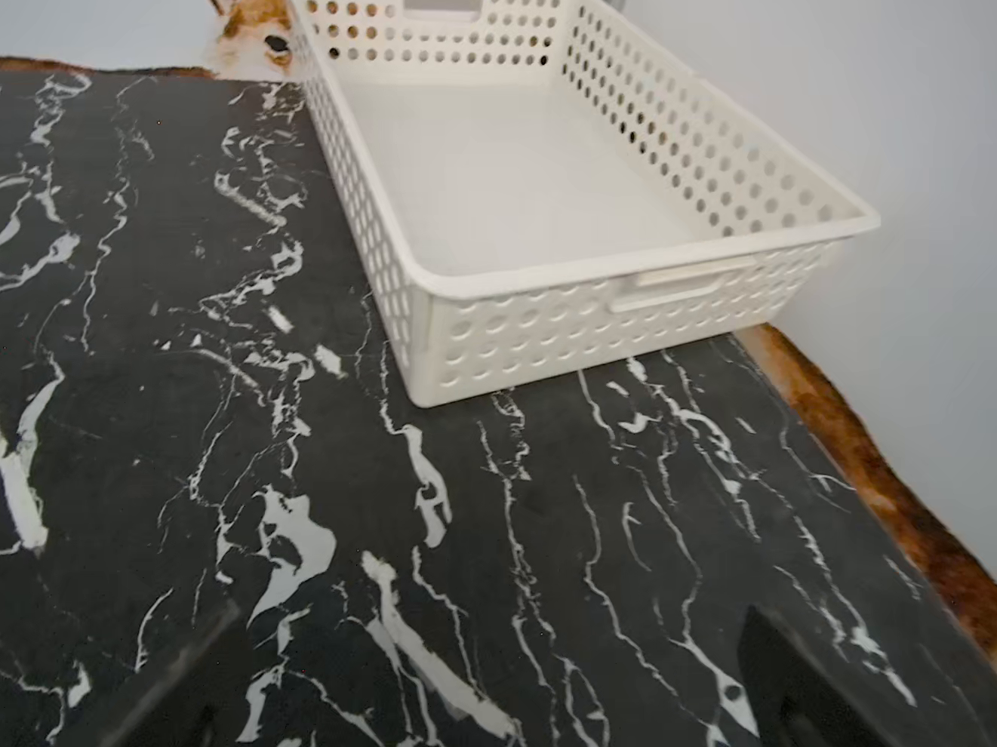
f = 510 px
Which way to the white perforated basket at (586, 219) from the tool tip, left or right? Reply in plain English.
Aligning the TCP with the white perforated basket at (586, 219) requires a shift to the right.

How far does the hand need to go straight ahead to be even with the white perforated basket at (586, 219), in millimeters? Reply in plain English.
Counting only the direction the gripper points, the white perforated basket at (586, 219) is ahead of the jaw tips by 282 millimeters.

